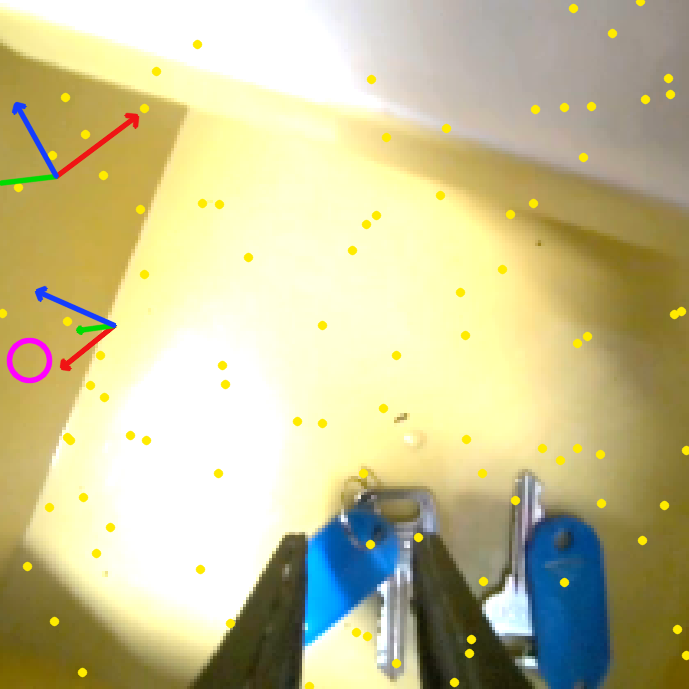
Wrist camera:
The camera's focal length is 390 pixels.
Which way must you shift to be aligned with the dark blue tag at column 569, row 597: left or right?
Right.
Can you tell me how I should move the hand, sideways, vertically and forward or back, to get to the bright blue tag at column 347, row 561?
Left 0.1 cm; down 1.3 cm; forward 0.8 cm.
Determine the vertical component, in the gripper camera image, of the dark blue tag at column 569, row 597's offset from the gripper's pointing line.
Down 2.5 cm.
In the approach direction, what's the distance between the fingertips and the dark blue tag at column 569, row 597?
0.6 cm.
